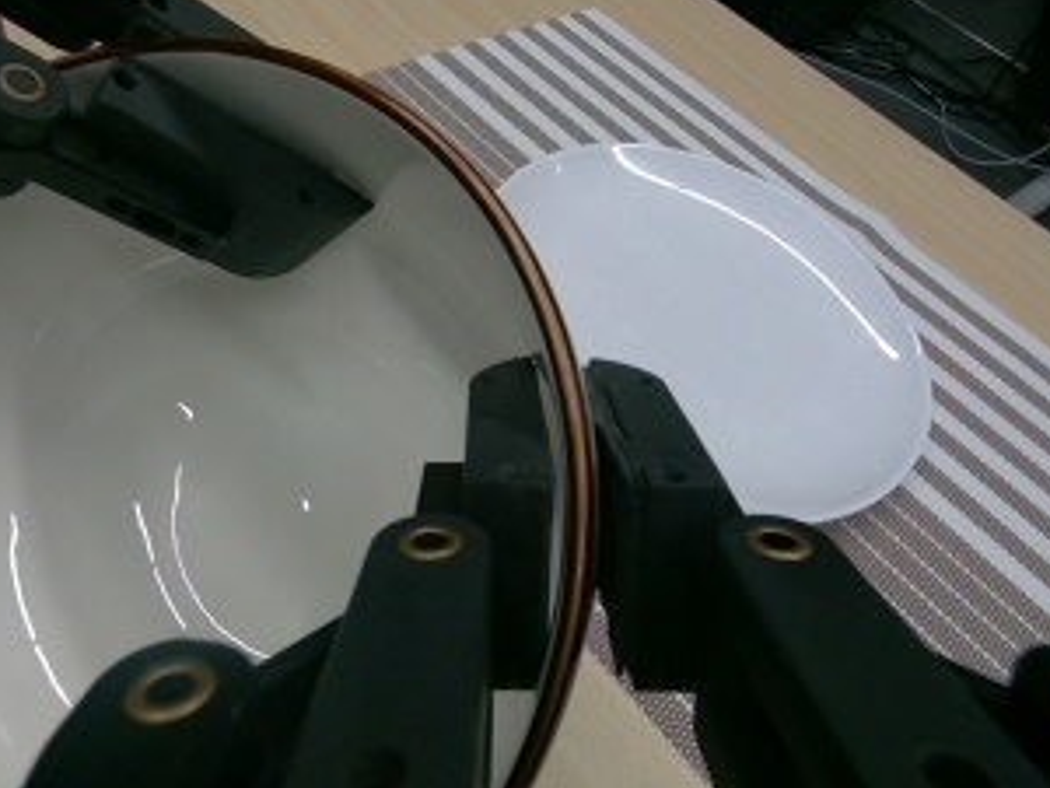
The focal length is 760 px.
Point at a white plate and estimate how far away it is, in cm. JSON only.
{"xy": [722, 292], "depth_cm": 34.2}
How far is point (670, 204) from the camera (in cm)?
36.7
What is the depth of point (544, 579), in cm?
7.4
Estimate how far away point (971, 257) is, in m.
0.417
